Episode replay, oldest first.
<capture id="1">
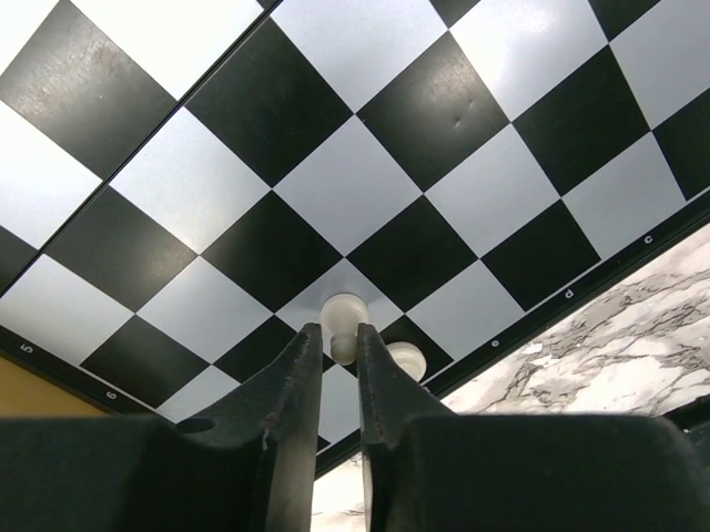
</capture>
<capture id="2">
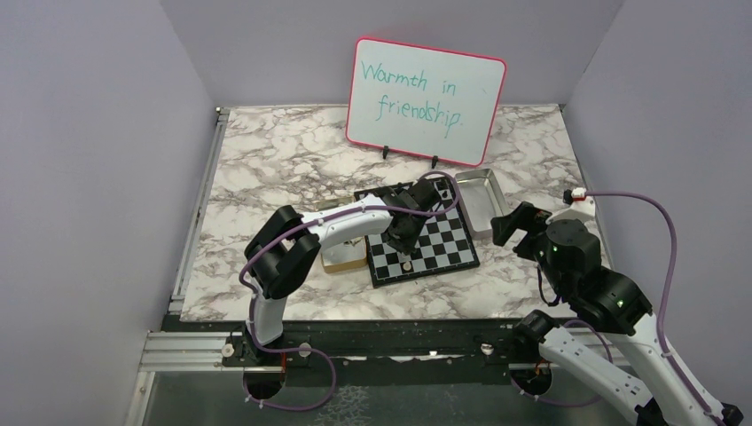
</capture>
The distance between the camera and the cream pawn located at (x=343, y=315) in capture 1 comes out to 155 millimeters.
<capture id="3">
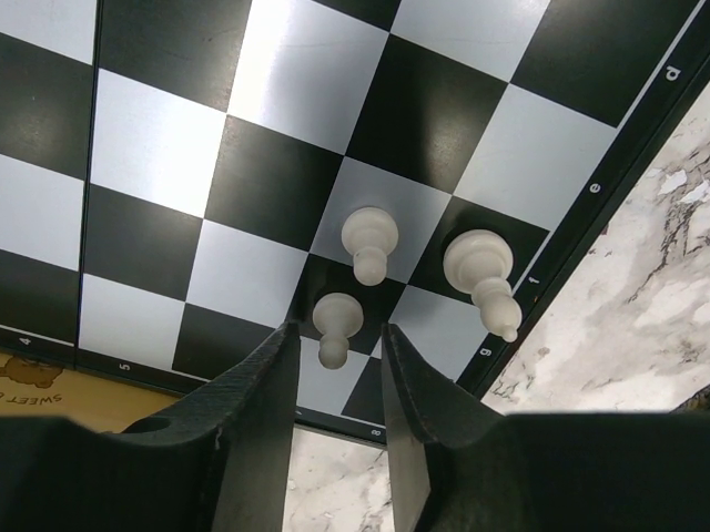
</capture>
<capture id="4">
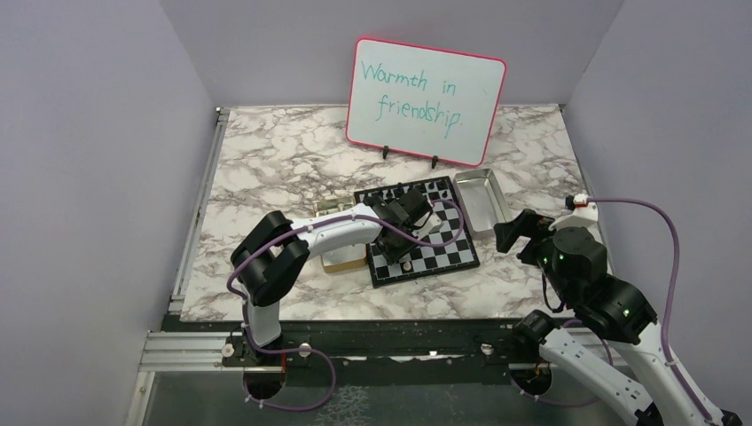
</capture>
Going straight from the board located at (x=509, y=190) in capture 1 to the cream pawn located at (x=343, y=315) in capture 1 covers 65 millimeters.
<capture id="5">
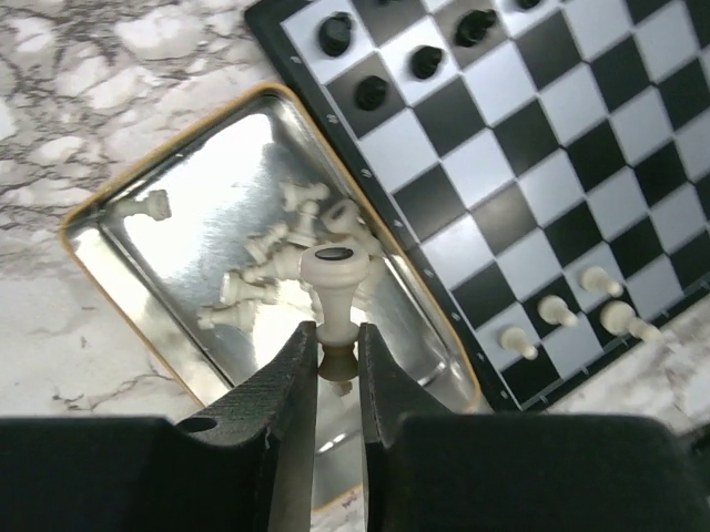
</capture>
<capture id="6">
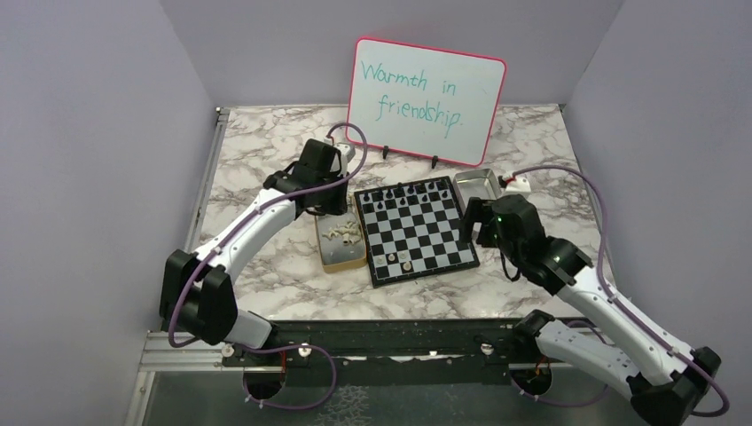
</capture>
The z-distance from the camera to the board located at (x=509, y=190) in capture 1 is 146 millimeters.
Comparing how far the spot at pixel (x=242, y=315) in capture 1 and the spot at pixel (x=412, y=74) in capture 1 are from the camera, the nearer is the spot at pixel (x=412, y=74) in capture 1.
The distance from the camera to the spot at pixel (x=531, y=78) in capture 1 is 129 millimeters.
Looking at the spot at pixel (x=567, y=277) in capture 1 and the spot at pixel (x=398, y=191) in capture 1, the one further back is the spot at pixel (x=567, y=277) in capture 1.
